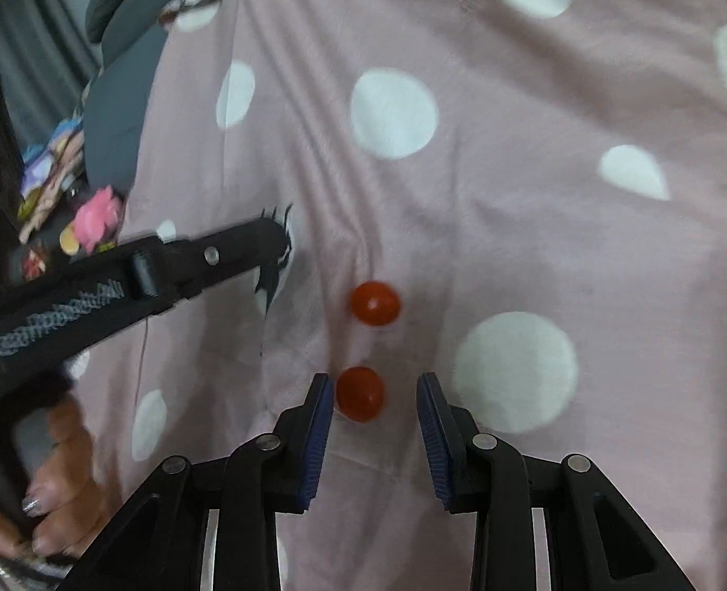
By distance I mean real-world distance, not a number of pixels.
The straight-line distance between the point at (517, 211) and the point at (249, 482) is 7.8 in.
The point at (160, 156) has a depth from the camera of 11.7 in.
The depth of the point at (575, 103) is 6.6 in.
